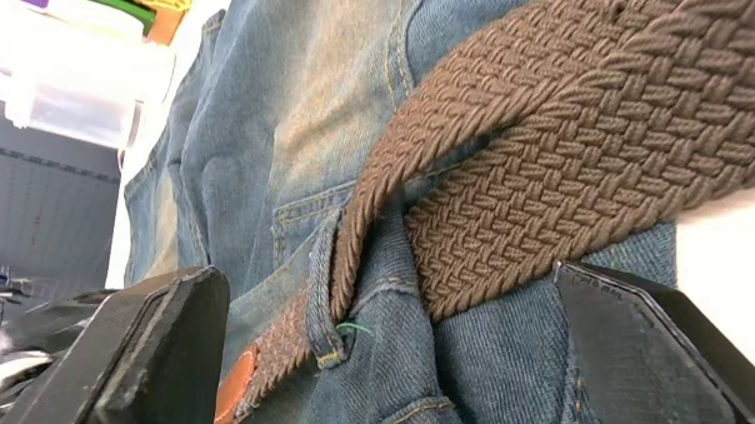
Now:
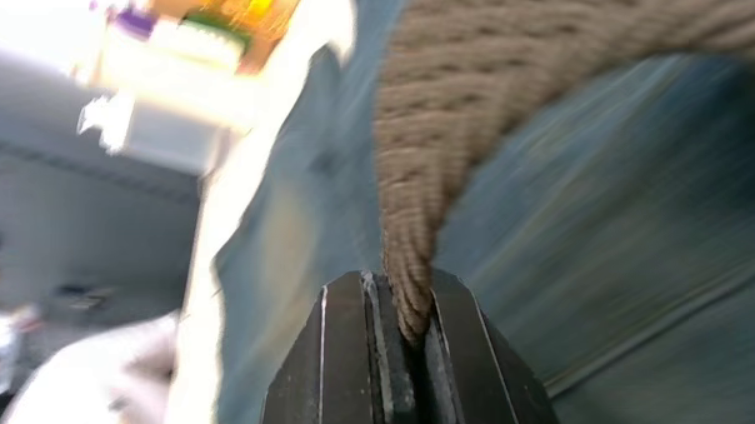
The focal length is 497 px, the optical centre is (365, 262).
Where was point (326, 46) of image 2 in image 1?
[220, 12]
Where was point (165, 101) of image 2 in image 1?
[69, 72]
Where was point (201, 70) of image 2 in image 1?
[105, 40]
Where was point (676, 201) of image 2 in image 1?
hidden
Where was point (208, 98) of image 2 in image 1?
[114, 68]
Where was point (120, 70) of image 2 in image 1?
[16, 38]
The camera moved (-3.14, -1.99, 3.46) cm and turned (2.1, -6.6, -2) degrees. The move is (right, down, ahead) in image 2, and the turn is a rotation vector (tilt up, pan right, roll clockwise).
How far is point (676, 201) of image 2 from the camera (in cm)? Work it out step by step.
Same point in image 1: hidden, so can't triangulate
Depth ≈ 11.2 cm
